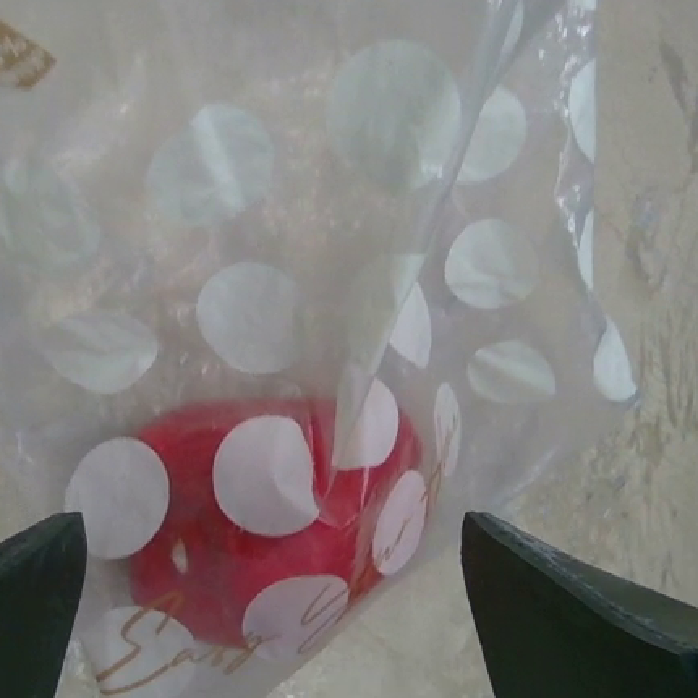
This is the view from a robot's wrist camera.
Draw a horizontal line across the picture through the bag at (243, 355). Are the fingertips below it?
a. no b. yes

b.

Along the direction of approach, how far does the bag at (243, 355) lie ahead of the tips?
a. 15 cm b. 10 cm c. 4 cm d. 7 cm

c.

